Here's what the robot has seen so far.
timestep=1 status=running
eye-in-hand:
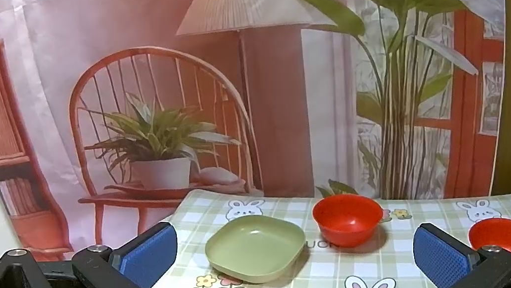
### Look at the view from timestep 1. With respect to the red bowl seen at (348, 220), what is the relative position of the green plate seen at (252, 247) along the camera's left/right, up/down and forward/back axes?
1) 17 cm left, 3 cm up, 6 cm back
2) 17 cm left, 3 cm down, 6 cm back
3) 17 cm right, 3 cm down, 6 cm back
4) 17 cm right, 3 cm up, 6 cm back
2)

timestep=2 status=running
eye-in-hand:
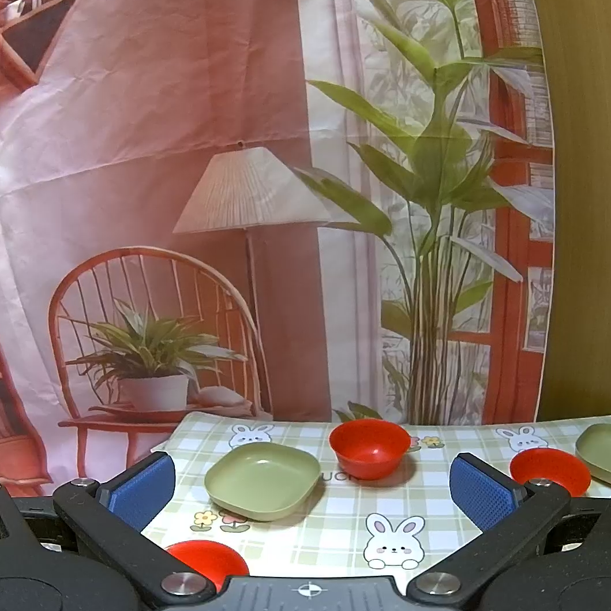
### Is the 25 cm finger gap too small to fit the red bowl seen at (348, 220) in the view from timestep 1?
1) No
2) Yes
1)

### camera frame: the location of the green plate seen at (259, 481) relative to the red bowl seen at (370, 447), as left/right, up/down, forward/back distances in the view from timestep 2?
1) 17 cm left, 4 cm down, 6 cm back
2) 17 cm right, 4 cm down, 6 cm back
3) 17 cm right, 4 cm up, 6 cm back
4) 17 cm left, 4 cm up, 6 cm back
1)

